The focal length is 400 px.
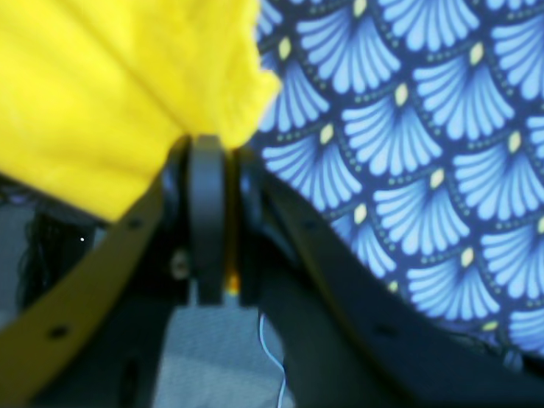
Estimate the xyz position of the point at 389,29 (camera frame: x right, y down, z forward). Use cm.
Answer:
(3.6, -5.4, 12.8)

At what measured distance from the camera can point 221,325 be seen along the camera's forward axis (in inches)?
37.83

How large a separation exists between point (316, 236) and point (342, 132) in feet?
0.191

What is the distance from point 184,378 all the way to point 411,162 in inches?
38.70

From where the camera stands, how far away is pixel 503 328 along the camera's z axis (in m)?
0.151

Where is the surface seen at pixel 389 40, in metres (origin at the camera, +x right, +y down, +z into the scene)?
(0.036, -0.051, 0.129)

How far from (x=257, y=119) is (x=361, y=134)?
35mm

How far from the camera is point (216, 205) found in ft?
0.300

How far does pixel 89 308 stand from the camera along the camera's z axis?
0.060 metres

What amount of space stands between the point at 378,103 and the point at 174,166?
0.072m

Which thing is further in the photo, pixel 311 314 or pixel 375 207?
pixel 375 207

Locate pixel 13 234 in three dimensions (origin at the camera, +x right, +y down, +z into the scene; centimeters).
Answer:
(-57.4, 6.8, 83.8)

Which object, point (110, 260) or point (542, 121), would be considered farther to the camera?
point (542, 121)

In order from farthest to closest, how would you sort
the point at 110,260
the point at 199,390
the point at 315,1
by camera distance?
1. the point at 199,390
2. the point at 315,1
3. the point at 110,260

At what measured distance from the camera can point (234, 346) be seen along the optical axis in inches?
38.34

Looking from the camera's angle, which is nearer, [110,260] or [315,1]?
[110,260]

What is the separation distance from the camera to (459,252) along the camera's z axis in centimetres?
14.3

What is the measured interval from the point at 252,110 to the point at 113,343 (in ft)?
0.260

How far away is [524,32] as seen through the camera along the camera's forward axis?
0.132m

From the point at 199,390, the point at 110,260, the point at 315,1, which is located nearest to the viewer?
the point at 110,260

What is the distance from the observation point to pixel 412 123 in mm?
134

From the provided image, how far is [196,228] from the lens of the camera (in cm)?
9.2

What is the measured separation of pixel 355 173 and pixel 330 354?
7.8 cm
